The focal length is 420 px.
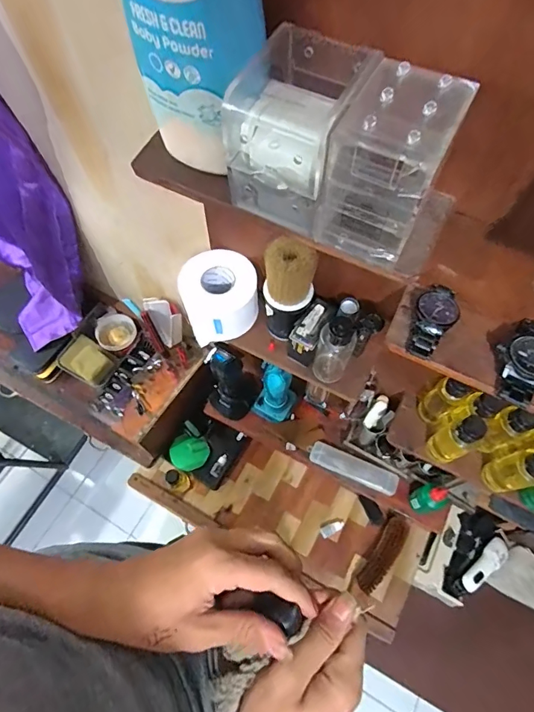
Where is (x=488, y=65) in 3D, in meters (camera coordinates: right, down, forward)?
(0.127, -0.167, 0.244)

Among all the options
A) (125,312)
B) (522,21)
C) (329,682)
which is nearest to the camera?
(522,21)

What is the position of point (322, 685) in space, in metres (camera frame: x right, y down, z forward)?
(0.035, 0.204, 0.263)

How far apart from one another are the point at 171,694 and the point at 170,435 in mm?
596

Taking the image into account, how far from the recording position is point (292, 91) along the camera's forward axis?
0.268 metres

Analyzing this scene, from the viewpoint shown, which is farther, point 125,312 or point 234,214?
point 125,312

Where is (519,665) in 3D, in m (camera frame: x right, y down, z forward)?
(0.520, 0.637, 0.873)

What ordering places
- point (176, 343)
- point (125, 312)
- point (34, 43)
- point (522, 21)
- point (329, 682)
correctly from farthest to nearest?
point (125, 312) → point (176, 343) → point (34, 43) → point (329, 682) → point (522, 21)

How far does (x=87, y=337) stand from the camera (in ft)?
3.090

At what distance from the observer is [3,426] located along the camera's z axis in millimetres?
1700

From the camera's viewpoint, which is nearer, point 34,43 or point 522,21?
point 522,21

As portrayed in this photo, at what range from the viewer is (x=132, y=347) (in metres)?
0.933

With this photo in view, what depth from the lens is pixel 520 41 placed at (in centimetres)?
23.2

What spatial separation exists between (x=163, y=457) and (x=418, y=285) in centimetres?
65.2

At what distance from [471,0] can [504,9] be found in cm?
1.7

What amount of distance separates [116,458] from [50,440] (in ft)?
0.965

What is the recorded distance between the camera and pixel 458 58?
0.805 feet

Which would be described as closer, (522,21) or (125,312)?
(522,21)

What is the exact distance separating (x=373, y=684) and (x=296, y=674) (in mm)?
1640

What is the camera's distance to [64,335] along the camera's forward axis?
0.920m

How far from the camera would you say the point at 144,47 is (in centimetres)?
26.3

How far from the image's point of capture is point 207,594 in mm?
269

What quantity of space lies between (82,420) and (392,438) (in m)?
0.665
